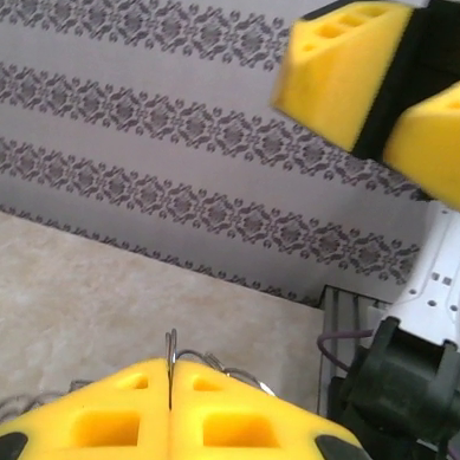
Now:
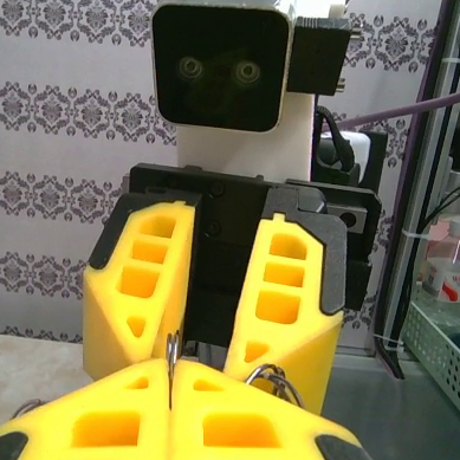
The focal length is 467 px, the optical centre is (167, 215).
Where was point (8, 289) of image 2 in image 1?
[143, 210]
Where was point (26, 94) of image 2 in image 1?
[187, 14]
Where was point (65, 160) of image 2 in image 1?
[217, 88]
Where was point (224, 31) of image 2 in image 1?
moved
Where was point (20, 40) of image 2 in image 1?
out of view
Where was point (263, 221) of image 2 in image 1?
moved
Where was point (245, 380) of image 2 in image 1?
moved
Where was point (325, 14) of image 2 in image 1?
moved
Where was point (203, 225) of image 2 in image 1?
moved
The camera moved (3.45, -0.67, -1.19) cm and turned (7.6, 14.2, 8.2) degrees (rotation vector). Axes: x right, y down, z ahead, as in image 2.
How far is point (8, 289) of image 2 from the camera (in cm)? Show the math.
Match in image 1: (143, 210)
Lens distortion: small
Without the rotation = (143, 210) rotated by (-7.6, -14.2, -8.2) degrees = (27, 286)
Disparity in x = 27 - 8 = 19 px
Pixels from centre = 27 - 167 = -140 px
Depth = (focal length * move right - pixels from centre * move ahead) / disparity = (467 * 3.45 - (-140) * (-1.19)) / 19 = (1611.15 - 166.6) / 19 = 1444.55 / 19 = 76.0 cm
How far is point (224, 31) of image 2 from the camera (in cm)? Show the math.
Match in image 1: it moved, so can't triangulate
Estimated depth: about 14.0 cm
